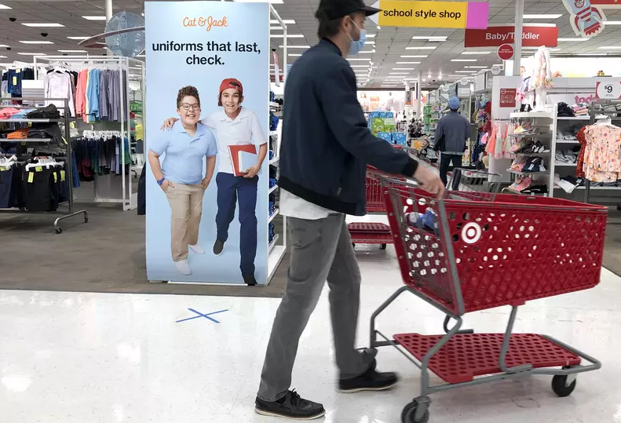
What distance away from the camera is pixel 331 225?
7.65 ft

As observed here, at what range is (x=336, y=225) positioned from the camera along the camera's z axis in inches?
92.4

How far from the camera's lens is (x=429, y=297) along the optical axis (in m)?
2.58

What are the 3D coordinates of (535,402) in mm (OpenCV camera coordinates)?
(1058, 898, 2652)

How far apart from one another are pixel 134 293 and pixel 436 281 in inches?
104

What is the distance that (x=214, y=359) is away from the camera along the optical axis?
3.10m

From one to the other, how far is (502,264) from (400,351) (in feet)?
2.56

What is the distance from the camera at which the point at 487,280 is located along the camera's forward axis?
2429 mm

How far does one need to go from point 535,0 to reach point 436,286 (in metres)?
12.9

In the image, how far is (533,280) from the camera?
2.51 metres

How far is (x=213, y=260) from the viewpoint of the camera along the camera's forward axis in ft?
14.8

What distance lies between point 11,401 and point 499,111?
29.7ft

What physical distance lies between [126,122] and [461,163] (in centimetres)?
625

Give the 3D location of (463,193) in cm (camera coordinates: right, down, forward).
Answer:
(79, -9, 287)

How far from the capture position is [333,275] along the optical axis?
2588 mm

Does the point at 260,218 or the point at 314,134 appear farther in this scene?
the point at 260,218

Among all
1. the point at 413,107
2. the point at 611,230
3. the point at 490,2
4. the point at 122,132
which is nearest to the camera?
the point at 611,230

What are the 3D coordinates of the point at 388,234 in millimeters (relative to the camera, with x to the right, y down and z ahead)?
(762, 222, 5465)

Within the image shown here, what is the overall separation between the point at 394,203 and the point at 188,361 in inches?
56.8

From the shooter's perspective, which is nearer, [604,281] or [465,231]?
[465,231]

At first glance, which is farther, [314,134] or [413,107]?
[413,107]

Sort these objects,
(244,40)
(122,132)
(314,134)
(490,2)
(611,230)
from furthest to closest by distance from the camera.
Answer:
(490,2) > (122,132) > (611,230) > (244,40) > (314,134)

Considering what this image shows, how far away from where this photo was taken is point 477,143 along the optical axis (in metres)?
11.9
